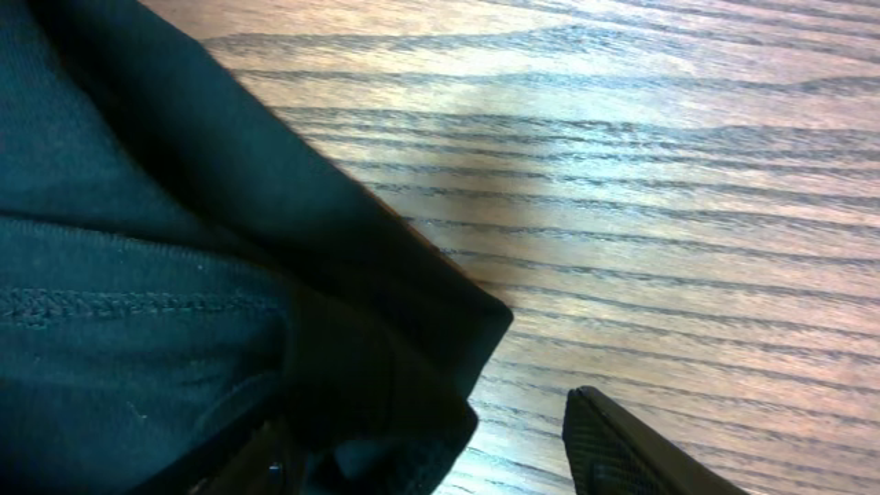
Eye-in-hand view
What's the planar correction from the current tool axis to the black garment at (217, 283)? Use a full sentence.
Before approaching the black garment at (217, 283), the arm must first move 6.2 cm left and 0.9 cm up.
The black garment at (217, 283) — depth? Use a full sentence.
The distance between the lens and the black garment at (217, 283) is 12.5 cm.
